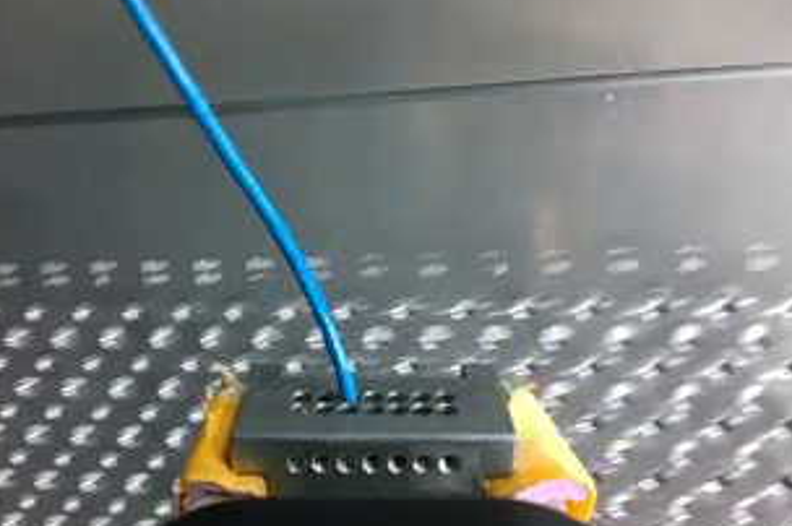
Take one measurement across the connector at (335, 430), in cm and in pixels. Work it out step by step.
True span ≈ 4.1 cm
Edge pixels: (233, 430), (514, 430)
Span in pixels = 514 - 233 = 281 px
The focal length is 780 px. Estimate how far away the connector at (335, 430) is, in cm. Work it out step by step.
Distance = focal length * true span / span in pixels = 780 * 4.1 / 281 = 11.4 cm
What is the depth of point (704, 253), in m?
0.24
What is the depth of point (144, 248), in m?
0.28
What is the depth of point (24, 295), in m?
0.29
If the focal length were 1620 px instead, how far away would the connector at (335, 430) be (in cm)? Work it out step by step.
Distance = focal length * true span / span in pixels = 1620 * 4.1 / 281 = 23.6 cm
